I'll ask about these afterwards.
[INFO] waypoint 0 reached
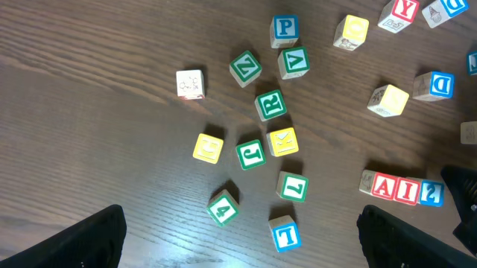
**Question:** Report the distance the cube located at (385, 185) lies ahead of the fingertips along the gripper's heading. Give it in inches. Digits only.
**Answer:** 6.6

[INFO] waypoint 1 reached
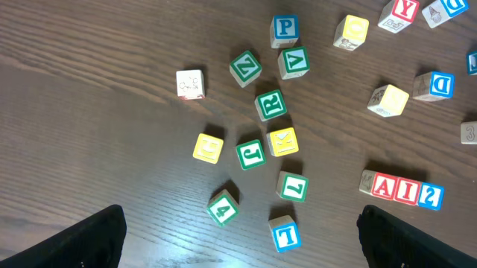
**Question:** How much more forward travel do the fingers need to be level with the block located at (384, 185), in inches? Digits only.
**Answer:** 6.6

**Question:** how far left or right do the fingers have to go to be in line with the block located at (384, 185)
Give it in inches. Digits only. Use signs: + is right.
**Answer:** 7.0

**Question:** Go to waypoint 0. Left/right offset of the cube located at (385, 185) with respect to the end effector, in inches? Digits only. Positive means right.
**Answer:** 7.1

